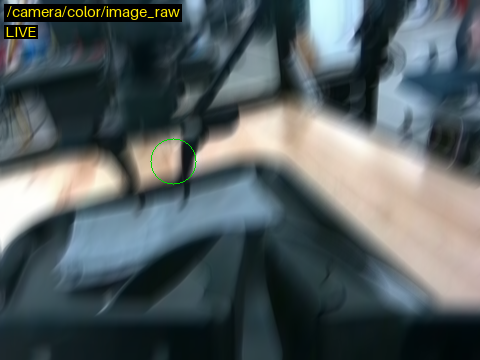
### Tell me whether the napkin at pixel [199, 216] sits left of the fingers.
yes

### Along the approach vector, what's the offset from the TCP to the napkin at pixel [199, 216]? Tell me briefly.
Still 23.6 centimeters.

